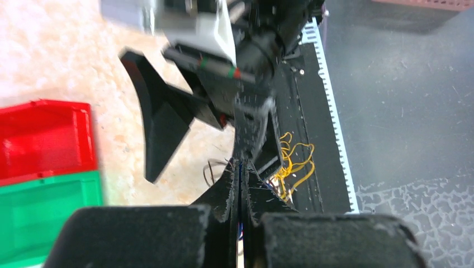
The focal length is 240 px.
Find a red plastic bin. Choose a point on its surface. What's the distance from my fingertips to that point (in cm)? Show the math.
Where the fingertips would meet: pixel (240, 165), depth: about 14.9 cm
Red plastic bin: pixel (46, 137), depth: about 44.2 cm
Forward = object depth - fingertip depth = 44.2 - 14.9 = 29.3 cm
Right of the fingertips: about -36.0 cm
Down from the fingertips: about -1.4 cm
Straight-line distance = sqrt(forward^2 + right^2 + down^2) = sqrt(29.3^2 + (-36.0)^2 + (-1.4)^2) = 46.4 cm
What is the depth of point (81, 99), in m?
0.452
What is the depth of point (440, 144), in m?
0.458
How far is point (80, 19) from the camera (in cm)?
46.9
